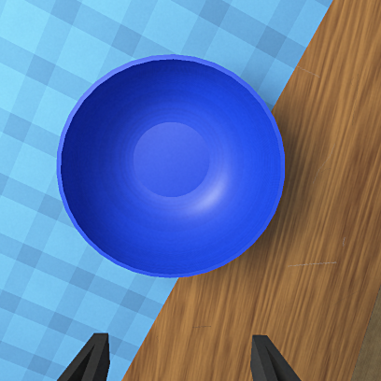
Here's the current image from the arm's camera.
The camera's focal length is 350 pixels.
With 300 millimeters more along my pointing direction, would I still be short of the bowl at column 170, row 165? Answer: Nope
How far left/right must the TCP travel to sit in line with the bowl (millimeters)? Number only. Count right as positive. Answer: -10
